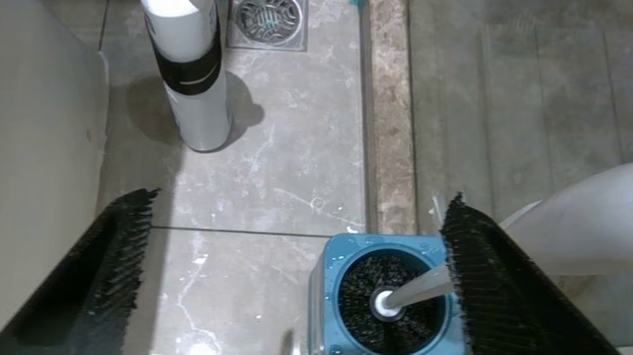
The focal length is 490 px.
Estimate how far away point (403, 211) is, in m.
0.51
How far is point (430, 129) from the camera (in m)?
0.53
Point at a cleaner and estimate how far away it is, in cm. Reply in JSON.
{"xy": [190, 59], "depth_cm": 40.4}
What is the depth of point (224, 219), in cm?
55.7
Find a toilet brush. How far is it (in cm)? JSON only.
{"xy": [623, 214], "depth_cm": 11.1}
